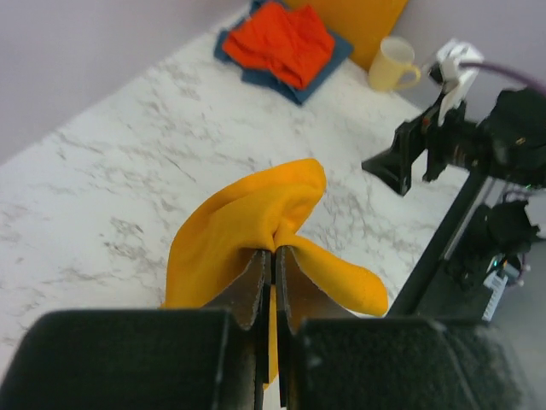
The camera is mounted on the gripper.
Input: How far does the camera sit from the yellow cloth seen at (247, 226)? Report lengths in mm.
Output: 150mm
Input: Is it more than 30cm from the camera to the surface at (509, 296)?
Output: yes
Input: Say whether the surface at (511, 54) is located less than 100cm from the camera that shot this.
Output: yes
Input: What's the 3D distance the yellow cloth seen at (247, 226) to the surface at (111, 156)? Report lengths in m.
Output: 0.582m
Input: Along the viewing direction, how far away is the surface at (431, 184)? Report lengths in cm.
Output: 73.1cm
